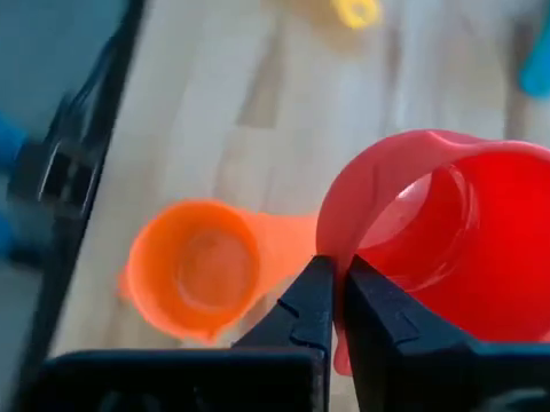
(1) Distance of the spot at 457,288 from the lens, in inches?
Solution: Roughly 5.4 in from the viewpoint.
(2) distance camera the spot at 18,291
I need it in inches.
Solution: It's 12.7 in away.
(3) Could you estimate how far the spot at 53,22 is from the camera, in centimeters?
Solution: I'd say 40.4 cm.
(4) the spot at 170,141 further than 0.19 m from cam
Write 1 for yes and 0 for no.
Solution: 1
